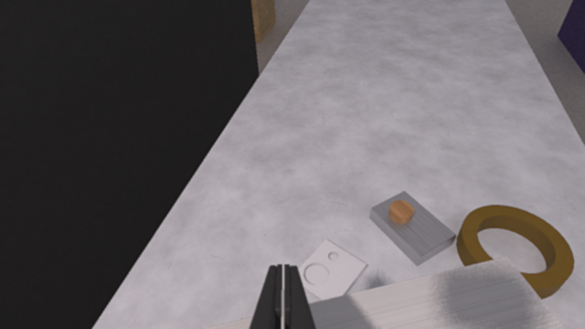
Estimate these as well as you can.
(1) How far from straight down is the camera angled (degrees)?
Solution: 49
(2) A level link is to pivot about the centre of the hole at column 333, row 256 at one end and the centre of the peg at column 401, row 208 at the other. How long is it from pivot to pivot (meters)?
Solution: 0.097
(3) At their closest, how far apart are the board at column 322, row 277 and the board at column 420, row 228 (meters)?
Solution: 0.050
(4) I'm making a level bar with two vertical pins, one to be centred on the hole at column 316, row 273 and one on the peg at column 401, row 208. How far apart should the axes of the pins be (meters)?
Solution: 0.126
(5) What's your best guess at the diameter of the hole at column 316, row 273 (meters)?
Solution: 0.028
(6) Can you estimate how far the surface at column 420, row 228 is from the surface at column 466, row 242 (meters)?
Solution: 0.049
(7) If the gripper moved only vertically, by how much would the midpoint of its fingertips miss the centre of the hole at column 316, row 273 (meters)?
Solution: 0.125
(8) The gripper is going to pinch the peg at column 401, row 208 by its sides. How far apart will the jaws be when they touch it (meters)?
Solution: 0.028
